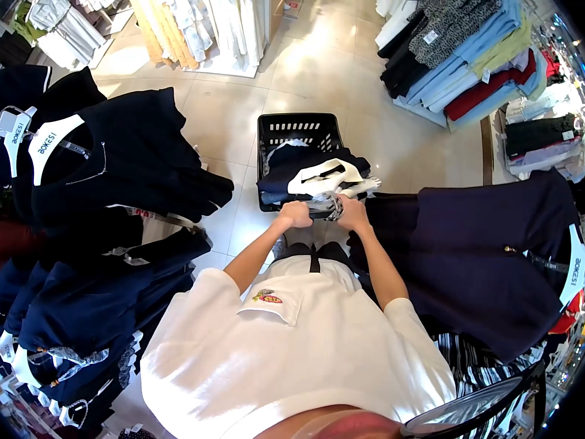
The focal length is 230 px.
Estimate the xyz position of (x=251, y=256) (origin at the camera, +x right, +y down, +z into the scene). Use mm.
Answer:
(-86, 79, 469)

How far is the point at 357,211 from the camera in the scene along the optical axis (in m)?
0.606

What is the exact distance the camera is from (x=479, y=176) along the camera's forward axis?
1639 mm

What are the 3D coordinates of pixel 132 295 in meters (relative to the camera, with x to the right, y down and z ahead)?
(-0.471, 0.238, 0.518)

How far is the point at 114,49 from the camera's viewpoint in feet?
4.073

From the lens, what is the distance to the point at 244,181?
1.407 meters

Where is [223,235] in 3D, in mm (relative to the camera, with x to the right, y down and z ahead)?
(-444, 104, 1400)

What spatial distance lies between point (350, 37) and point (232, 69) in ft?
3.471

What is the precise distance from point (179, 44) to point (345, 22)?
141.8cm

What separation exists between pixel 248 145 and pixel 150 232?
3.001 ft

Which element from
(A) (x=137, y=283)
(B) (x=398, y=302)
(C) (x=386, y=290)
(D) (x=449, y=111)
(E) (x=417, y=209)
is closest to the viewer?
(B) (x=398, y=302)

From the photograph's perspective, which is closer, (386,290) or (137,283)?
(386,290)

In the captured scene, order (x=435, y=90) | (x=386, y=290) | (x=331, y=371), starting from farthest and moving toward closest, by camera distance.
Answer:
(x=435, y=90) → (x=386, y=290) → (x=331, y=371)

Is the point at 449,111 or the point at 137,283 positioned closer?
the point at 137,283

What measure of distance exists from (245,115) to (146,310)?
52.03 inches

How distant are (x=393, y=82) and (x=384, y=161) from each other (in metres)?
0.608

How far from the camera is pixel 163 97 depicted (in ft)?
1.043

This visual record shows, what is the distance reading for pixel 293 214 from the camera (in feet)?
1.889

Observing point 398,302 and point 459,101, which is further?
point 459,101

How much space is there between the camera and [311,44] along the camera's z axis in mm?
1414

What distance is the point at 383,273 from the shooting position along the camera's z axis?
0.454 m

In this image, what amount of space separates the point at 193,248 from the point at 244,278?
33.56 inches

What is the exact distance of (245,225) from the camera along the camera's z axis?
1.353 meters
